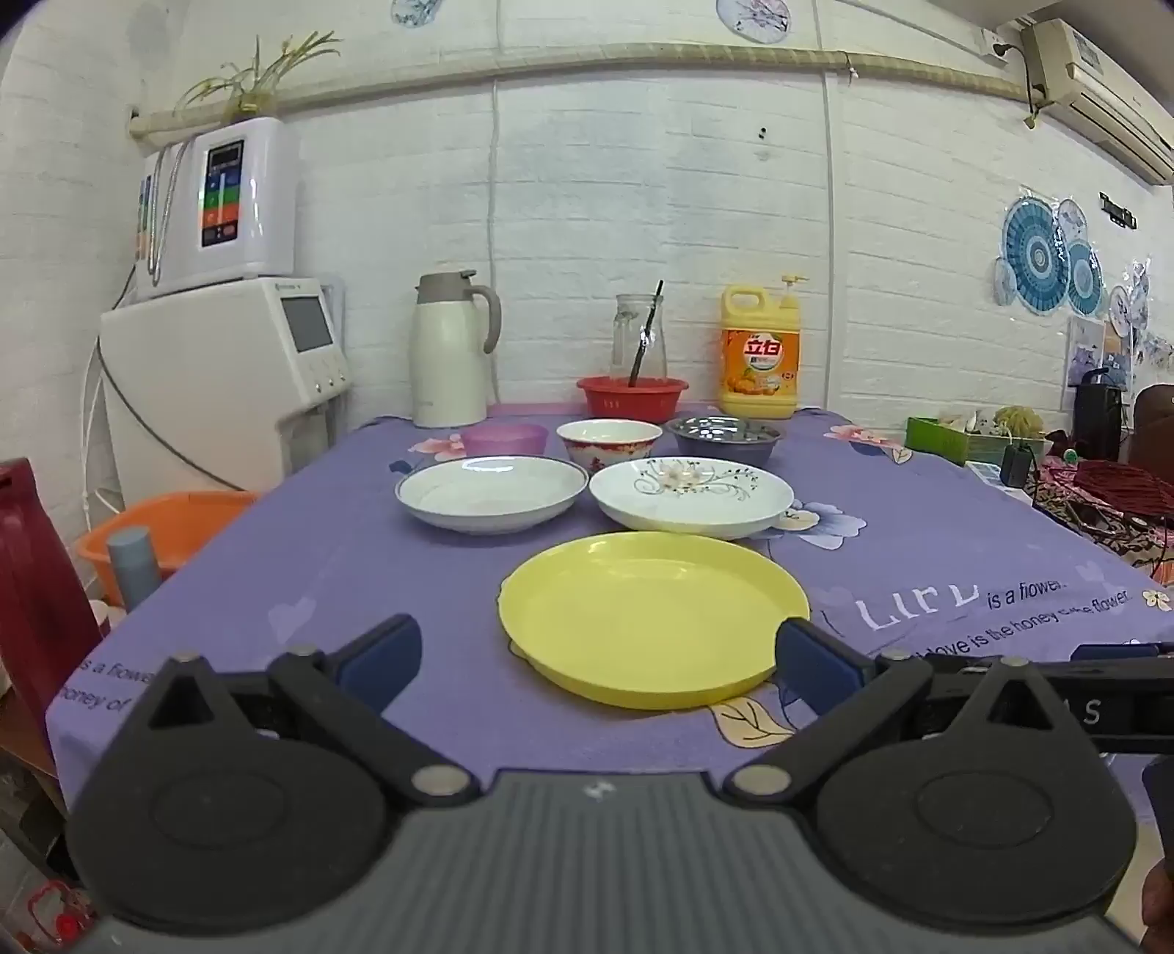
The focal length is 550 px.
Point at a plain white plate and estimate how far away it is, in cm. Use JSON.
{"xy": [478, 494], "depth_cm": 51.9}
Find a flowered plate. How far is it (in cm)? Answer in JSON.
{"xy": [679, 494], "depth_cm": 52.8}
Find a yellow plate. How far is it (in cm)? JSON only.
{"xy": [633, 621], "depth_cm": 32.4}
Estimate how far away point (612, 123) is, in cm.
86.4
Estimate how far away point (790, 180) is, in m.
0.93
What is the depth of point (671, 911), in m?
0.04
